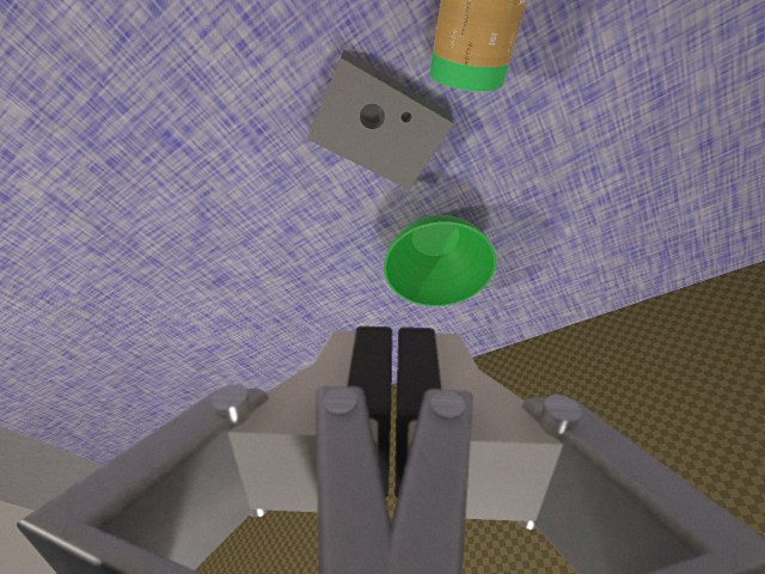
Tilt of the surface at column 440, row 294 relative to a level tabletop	69 deg
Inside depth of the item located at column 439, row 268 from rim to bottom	4.7 cm
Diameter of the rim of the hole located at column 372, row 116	2.0 cm
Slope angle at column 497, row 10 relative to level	11 deg
